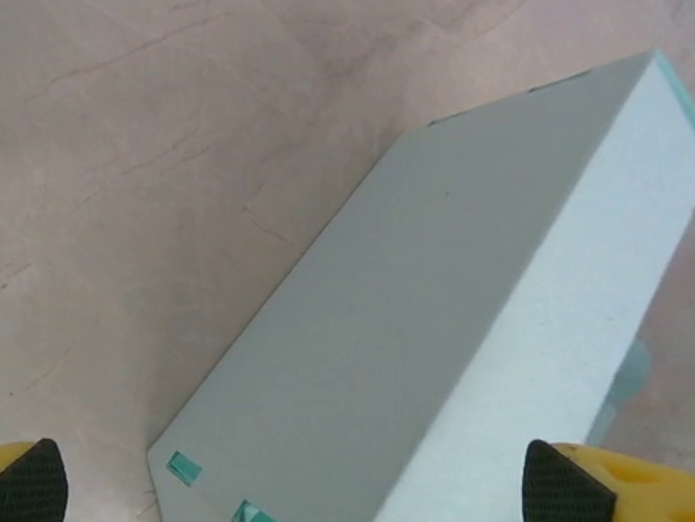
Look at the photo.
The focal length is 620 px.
Question: Which has the lower depth value, the surface at column 38, row 409 or the surface at column 565, row 214?
Answer: The surface at column 565, row 214

Question: Which has the lower depth value, the surface at column 192, row 154 or the surface at column 257, row 472?
Answer: The surface at column 257, row 472

Question: Which has the lower depth value, the surface at column 486, row 441 or the surface at column 98, row 30?
Answer: The surface at column 486, row 441

Question: Less than 300 millimetres from the camera: is that where the surface at column 505, row 238 is?
Answer: Yes

Question: Roughly how far is the surface at column 257, row 472 from the surface at column 192, row 154 in the actual scene? Say it as you would aloud.
Answer: One hundred two millimetres

Question: So how far is the surface at column 486, row 441 from the surface at column 565, row 214? Say it as you would aloud.
Answer: Fifty-two millimetres

